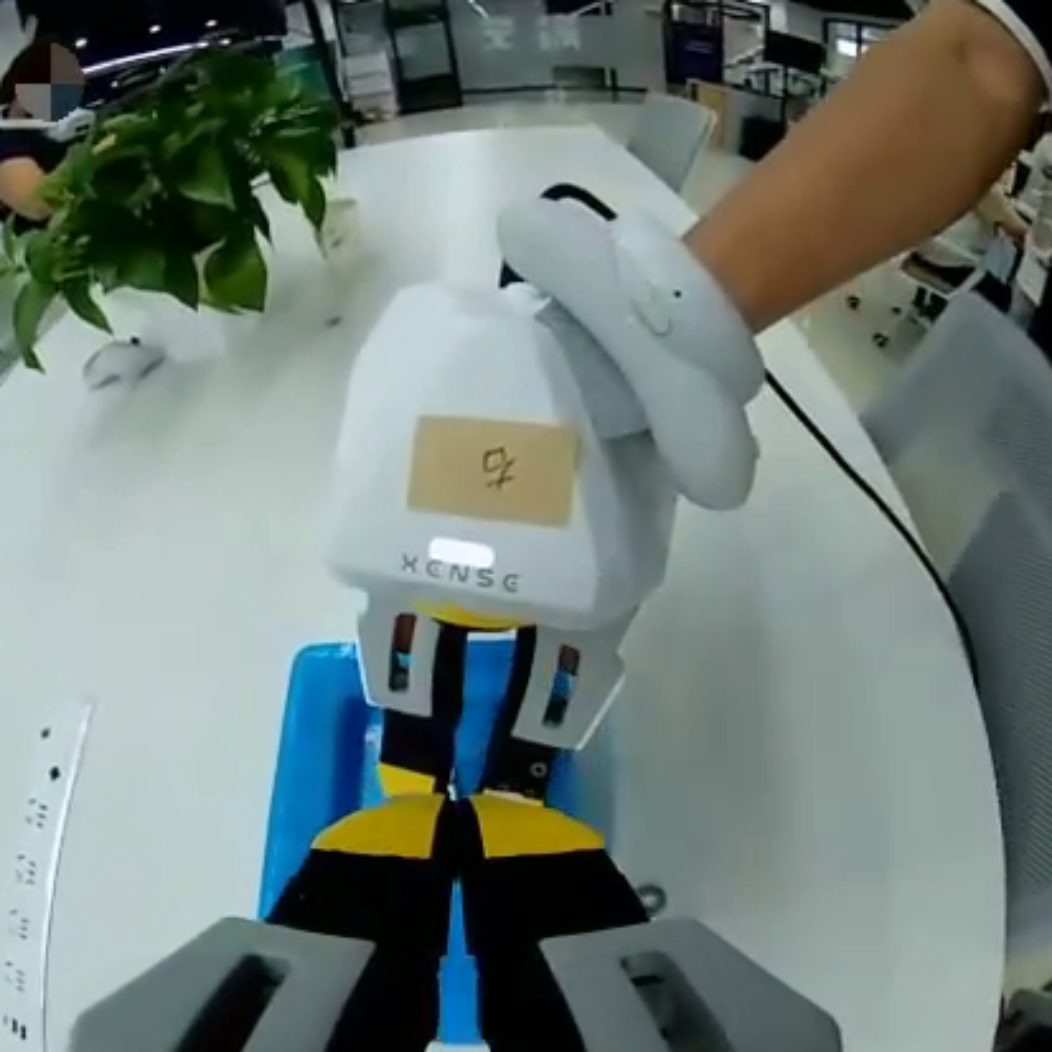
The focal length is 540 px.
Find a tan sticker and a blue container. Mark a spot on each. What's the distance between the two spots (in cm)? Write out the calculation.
Tan sticker: at (478, 468), depth ≈ 8.2 cm
Blue container: at (326, 778), depth ≈ 23.6 cm
Gap in the image plane ≈ 13.7 cm
Depth gap = 23.6 − 8.2 = 15.4 cm
Total distance = √(gap in the image plane² + depth gap²) = √(13.7² + 15.4²) = 20.6 cm
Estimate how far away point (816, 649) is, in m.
0.249
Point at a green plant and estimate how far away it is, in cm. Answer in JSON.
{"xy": [156, 207], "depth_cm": 33.1}
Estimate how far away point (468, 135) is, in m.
1.168
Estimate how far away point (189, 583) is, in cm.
33.6
